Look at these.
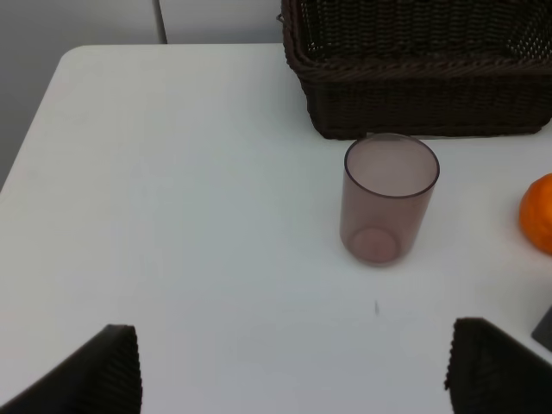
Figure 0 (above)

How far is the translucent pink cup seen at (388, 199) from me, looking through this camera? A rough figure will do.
14 inches
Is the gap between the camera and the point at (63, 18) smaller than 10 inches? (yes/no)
no
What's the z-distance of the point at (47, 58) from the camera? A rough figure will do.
27 inches
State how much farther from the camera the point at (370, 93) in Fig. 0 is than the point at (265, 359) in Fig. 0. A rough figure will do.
4 inches
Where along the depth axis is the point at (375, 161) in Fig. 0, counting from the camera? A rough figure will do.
16 inches
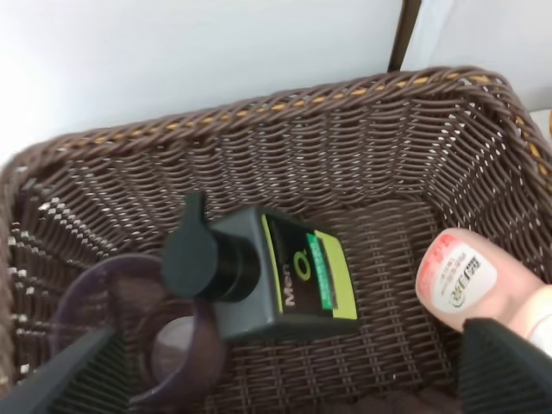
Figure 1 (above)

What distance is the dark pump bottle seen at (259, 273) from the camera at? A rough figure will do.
10 inches
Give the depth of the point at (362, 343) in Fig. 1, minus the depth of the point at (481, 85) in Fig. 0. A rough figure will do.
-6 inches
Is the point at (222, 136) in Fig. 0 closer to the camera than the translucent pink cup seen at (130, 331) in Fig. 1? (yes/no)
no
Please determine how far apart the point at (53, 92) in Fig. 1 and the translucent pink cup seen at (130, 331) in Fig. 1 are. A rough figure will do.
6 inches
